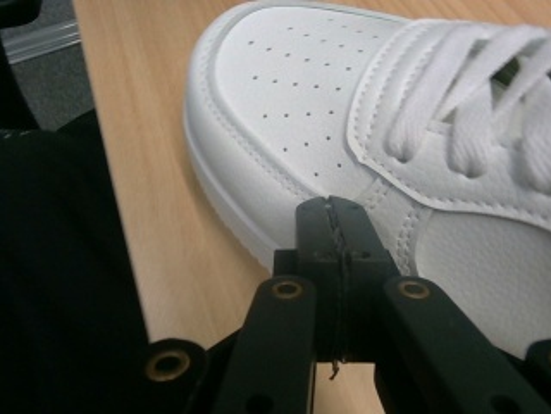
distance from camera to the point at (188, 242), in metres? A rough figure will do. 0.16
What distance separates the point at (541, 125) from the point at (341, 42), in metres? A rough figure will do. 0.08
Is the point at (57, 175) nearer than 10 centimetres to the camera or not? No.
